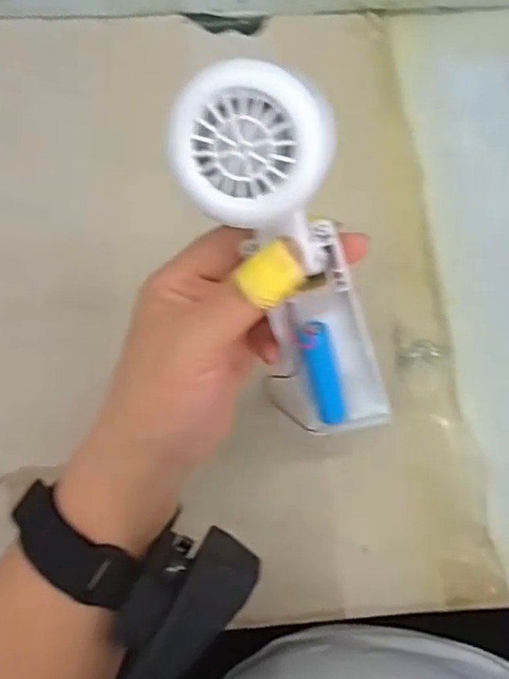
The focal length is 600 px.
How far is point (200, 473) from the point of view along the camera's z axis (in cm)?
34.5

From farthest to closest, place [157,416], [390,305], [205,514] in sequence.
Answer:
[390,305], [205,514], [157,416]

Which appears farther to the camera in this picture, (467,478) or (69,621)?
(467,478)

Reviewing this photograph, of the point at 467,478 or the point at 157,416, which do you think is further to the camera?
the point at 467,478

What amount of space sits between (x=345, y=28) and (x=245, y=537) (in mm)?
355

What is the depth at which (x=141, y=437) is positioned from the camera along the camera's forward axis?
244 millimetres

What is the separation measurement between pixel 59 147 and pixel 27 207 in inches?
2.01

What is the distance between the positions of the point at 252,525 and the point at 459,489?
120 millimetres

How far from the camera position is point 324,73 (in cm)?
41.3

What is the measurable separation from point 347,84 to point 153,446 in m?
0.299

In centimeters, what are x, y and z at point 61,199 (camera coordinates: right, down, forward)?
(-14.8, -10.8, 45.7)

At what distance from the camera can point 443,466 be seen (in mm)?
346

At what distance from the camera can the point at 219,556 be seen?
26.8 cm

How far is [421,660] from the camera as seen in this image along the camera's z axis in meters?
0.386

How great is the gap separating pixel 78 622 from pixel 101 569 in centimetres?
2.7

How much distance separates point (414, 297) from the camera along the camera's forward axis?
37.4 cm

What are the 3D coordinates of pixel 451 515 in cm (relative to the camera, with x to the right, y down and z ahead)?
(11.2, 9.8, 34.0)

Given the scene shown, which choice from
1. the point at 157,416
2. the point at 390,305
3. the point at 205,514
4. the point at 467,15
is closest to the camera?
the point at 157,416

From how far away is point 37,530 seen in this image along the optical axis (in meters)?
0.259

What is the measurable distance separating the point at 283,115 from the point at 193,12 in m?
0.284

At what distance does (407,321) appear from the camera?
37.0 cm

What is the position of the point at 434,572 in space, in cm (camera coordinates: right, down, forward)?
(9.9, 12.7, 33.3)

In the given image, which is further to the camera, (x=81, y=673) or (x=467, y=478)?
(x=467, y=478)
